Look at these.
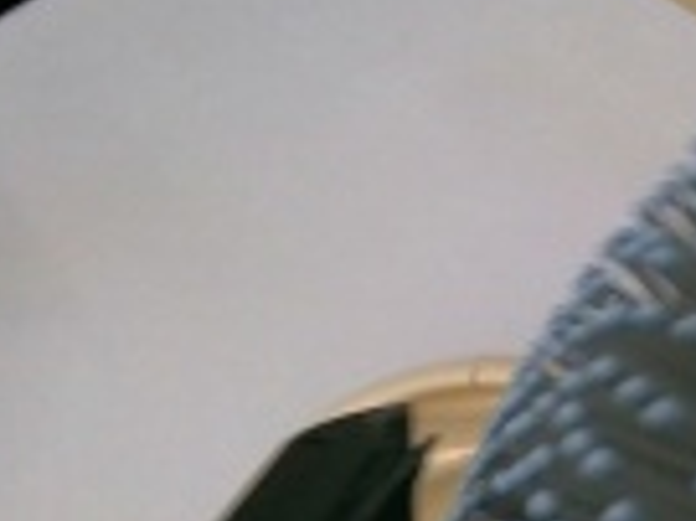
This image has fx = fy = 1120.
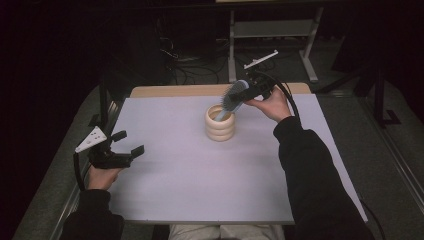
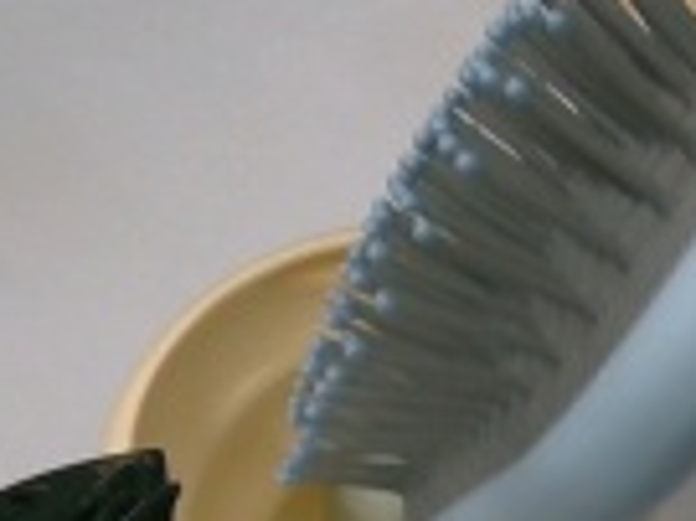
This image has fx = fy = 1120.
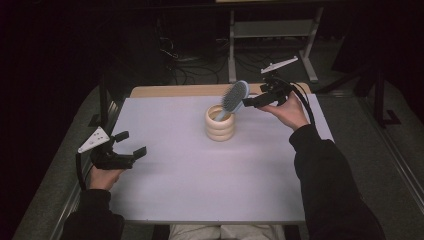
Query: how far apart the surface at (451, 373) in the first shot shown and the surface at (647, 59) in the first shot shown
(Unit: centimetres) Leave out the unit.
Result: 22.0
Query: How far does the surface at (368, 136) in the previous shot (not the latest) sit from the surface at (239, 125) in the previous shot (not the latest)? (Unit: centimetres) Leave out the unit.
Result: 5.1
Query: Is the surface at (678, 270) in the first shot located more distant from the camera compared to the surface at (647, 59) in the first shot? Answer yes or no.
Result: No
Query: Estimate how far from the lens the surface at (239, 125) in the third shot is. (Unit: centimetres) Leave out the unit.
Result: 43.3
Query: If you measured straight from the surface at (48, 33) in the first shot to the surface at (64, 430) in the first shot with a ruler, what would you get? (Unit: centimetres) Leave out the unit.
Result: 20.9
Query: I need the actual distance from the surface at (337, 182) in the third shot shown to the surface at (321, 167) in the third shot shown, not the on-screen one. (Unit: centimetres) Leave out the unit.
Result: 1.1
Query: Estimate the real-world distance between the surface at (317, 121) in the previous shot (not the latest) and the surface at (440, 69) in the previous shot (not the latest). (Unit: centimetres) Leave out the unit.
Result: 4.8
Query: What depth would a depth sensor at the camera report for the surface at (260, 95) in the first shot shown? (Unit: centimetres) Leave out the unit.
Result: 44.3
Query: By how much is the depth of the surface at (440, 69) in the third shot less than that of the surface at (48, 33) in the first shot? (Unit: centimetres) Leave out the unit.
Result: 9.4
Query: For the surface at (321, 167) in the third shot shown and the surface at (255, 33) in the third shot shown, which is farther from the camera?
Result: surface at (255, 33) in the third shot shown
